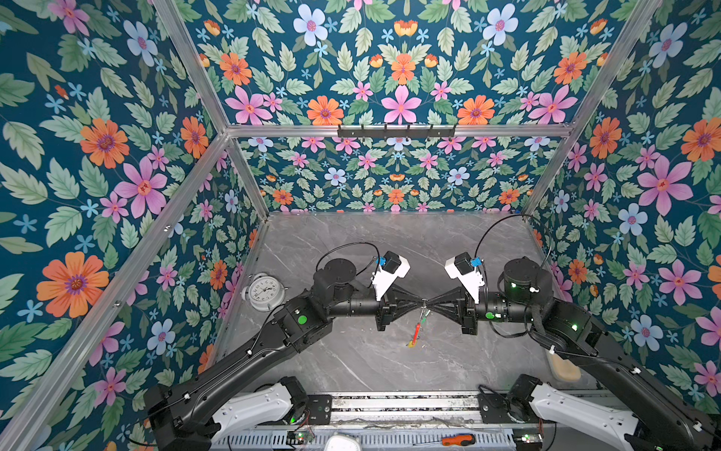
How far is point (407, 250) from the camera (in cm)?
110.2
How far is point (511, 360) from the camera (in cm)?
84.1
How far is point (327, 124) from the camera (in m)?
0.946
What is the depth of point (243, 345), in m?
0.450
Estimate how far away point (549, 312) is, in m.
0.477
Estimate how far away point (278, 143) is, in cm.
100.2
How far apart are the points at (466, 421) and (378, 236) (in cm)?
69.0
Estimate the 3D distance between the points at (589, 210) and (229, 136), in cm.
123.5
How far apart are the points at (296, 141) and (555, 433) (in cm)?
117.9
